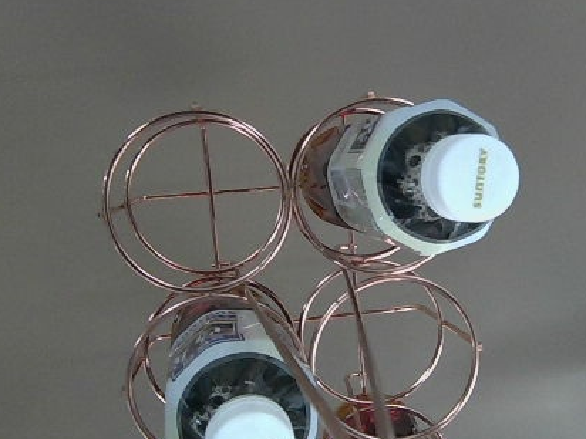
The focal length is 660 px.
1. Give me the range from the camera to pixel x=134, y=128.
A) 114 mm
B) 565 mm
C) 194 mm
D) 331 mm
B)
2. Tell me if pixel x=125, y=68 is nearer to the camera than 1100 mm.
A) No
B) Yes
B)
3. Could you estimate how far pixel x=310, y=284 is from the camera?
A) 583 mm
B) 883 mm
A)
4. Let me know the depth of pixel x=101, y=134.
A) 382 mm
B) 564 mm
B)
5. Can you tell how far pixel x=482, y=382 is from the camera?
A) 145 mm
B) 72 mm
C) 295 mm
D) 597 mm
D)
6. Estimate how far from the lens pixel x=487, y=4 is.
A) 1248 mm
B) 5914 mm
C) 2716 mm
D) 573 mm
D)
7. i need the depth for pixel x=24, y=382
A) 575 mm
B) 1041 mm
A)
